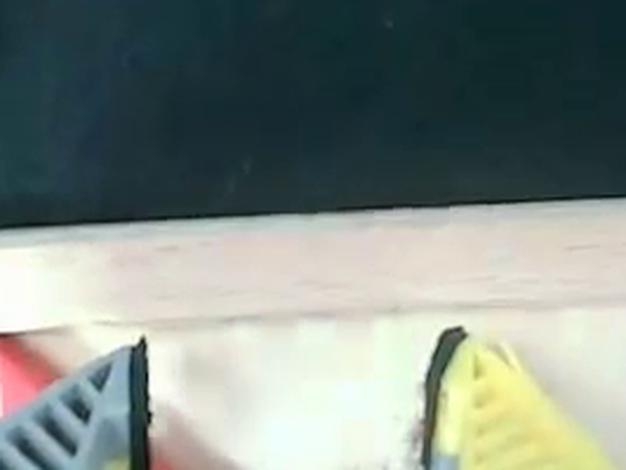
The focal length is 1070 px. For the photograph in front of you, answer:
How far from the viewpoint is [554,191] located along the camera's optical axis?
130mm

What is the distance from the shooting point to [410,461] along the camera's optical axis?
134 mm

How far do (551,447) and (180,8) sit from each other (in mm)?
61

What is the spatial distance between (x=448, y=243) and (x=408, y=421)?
0.023 meters

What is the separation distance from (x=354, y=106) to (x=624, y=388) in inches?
1.90

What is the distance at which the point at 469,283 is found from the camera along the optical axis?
0.421 ft

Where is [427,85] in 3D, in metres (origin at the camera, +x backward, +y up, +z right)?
(-0.125, 0.017, 0.013)

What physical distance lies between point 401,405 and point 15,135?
0.185 feet

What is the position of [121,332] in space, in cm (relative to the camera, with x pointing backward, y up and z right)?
(-12.5, -1.2, -2.3)

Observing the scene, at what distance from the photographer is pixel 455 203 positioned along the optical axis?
0.421 feet

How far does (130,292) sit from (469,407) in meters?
0.040

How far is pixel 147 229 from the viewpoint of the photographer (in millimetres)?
122

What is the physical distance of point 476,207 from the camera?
0.128m

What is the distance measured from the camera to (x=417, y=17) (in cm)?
12.4

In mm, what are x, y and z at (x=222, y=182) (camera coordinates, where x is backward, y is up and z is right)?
(-124, 6, -11)

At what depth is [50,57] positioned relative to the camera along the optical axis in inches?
4.64

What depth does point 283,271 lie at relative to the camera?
0.125 metres
